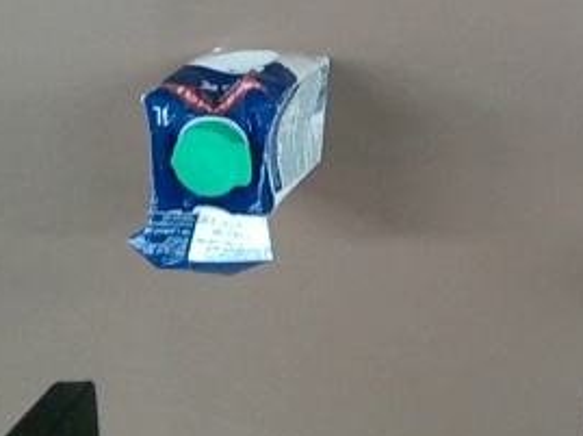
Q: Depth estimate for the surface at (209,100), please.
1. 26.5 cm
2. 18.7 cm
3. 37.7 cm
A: 3.
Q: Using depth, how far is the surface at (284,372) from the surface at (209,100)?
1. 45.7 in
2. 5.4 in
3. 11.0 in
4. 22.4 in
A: 3.
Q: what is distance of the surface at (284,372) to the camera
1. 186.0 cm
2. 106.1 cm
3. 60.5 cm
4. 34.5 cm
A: 3.
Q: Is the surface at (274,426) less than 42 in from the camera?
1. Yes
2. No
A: 1.
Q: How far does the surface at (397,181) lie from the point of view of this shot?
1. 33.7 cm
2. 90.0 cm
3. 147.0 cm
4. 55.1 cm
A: 4.
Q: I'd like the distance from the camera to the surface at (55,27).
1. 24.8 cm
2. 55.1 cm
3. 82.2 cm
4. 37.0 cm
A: 2.
